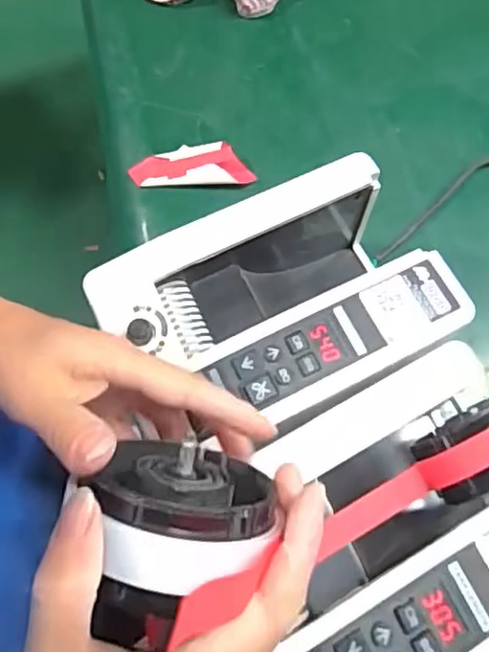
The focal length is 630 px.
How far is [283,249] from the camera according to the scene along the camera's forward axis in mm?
465

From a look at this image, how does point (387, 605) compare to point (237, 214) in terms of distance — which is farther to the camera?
point (237, 214)

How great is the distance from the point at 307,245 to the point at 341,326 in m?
0.108

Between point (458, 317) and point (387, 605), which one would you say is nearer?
point (387, 605)

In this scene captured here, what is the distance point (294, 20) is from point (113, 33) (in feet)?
0.624

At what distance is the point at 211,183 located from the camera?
551 millimetres

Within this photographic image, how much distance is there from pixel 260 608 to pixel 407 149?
17.80 inches

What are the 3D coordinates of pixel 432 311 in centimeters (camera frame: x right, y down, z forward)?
(11.3, -1.4, 38.8)

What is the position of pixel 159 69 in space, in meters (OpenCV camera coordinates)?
(-0.084, -0.259, 0.591)

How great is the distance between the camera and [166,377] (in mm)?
287

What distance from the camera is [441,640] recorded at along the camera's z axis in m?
0.349

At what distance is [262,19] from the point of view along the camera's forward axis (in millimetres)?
617

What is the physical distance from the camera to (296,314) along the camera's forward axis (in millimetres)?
387

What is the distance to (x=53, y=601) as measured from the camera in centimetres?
22.0

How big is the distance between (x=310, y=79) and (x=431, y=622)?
45.7 centimetres

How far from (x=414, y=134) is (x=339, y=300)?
0.900 feet

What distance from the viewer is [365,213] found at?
470 millimetres

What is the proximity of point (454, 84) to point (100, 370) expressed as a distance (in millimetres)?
490

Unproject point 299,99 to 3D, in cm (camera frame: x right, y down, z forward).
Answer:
(5.5, -22.7, 59.0)

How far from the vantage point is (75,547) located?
223 mm
